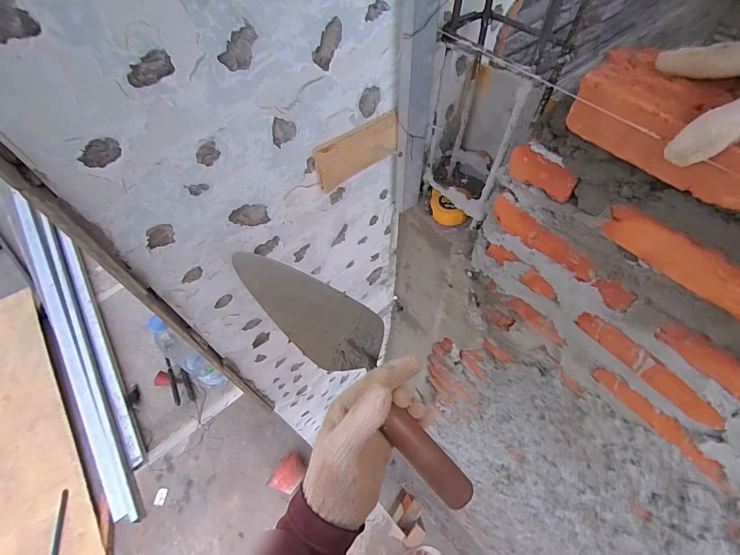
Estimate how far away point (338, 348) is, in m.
0.322
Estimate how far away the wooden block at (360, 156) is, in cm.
47.8
